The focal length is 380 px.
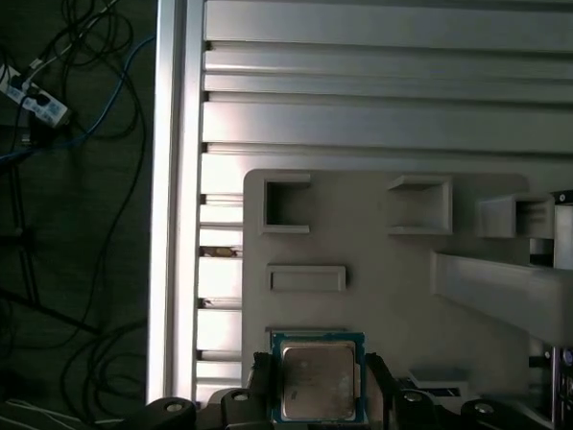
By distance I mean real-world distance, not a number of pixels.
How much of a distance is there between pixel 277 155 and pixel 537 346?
25.1 cm

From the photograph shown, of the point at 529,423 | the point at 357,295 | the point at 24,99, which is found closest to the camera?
the point at 529,423

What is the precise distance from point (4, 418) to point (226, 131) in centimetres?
135.1

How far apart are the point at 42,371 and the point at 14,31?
3.389ft

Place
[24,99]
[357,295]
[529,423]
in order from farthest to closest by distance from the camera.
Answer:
[24,99]
[357,295]
[529,423]

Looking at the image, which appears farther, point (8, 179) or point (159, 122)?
point (8, 179)

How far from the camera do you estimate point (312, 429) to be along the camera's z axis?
26.8 centimetres

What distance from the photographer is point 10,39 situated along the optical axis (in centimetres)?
115.5

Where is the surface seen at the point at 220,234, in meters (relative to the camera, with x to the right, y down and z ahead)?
(-0.051, 0.015, 0.293)

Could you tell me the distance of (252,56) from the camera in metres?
0.30

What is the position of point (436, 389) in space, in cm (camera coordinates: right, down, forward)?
(10.5, 12.2, 26.0)

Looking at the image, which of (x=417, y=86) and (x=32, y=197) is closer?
(x=417, y=86)

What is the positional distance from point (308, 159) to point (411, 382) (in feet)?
0.60

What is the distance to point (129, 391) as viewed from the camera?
1.13m

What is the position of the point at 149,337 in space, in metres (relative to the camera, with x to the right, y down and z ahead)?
(-0.105, 0.094, 0.288)

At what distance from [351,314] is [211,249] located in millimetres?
117

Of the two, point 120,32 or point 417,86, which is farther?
point 120,32

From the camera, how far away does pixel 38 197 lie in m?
1.15

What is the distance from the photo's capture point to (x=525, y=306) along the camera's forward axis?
0.16 metres

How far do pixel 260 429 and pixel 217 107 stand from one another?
250 mm

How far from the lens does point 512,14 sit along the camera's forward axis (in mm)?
297

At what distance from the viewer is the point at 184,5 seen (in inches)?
11.87

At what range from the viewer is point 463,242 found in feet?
0.93
